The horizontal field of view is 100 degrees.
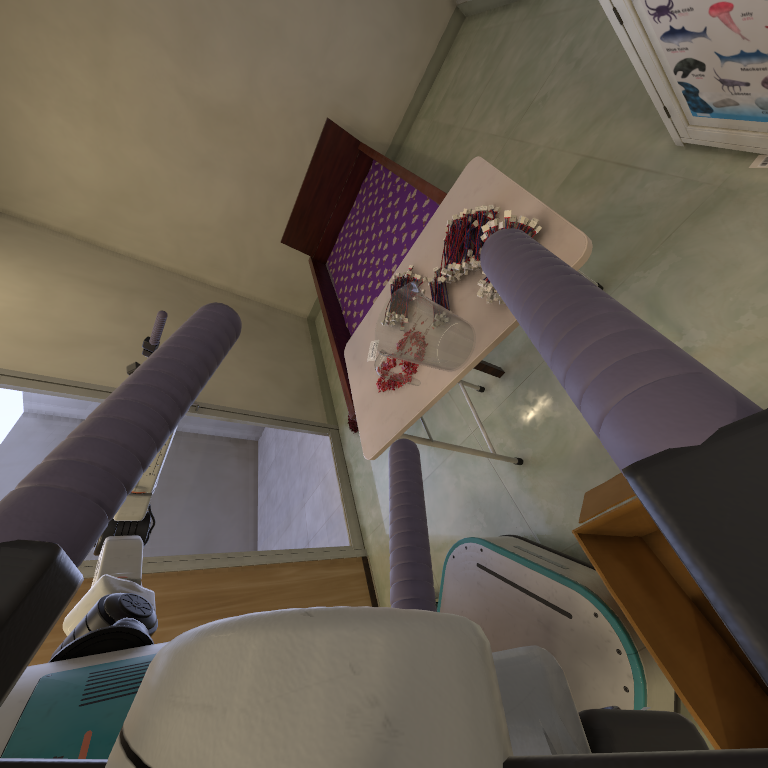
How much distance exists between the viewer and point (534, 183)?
1.332 metres

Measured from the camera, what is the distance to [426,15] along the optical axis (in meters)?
2.087

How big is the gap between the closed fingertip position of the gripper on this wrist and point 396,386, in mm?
595

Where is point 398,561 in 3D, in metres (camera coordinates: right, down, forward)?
(0.006, 0.069, 0.123)

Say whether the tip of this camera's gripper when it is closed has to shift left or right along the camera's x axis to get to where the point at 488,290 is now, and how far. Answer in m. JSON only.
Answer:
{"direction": "right", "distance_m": 0.164}

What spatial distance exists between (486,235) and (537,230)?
0.075 m

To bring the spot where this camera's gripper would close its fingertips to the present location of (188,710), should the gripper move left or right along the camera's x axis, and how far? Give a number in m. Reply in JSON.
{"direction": "left", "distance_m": 0.016}

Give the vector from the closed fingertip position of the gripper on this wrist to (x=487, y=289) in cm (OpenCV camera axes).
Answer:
(16.3, -13.0, 34.5)

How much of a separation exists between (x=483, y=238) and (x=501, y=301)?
0.118 m

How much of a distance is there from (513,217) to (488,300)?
128 mm

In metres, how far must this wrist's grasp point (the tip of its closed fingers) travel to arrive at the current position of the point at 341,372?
1.590

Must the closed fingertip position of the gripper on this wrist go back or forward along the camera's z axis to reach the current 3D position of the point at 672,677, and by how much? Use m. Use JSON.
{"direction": "forward", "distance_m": 0.358}

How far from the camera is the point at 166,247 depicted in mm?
2560

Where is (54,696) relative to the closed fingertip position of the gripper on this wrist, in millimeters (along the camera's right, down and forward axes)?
(-368, 368, 218)

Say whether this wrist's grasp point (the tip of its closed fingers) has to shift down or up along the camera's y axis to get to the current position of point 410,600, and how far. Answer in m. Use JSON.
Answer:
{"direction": "down", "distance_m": 0.091}

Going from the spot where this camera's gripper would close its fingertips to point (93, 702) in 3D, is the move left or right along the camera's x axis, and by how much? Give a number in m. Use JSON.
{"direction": "left", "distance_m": 0.323}

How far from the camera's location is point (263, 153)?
2332 millimetres

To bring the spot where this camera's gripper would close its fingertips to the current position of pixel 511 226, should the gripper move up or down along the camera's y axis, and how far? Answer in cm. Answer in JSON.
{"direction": "up", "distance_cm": 23.3}

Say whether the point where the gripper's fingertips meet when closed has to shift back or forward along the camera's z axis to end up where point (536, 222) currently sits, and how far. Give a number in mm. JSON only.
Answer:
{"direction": "forward", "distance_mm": 343}

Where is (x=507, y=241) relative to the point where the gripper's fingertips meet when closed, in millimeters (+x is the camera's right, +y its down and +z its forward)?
(41, -28, -46)
